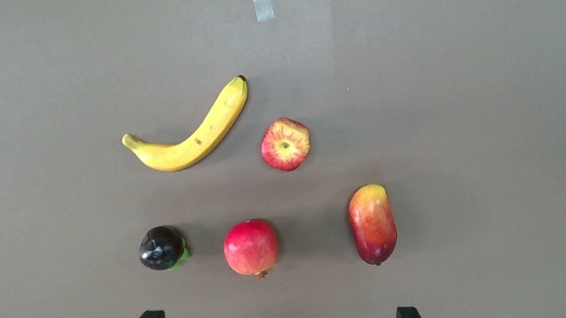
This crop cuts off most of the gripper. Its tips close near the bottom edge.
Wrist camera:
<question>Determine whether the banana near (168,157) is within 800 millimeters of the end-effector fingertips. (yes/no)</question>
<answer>Yes.</answer>
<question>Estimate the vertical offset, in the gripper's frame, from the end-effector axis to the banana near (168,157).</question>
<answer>Up by 46 millimeters.</answer>
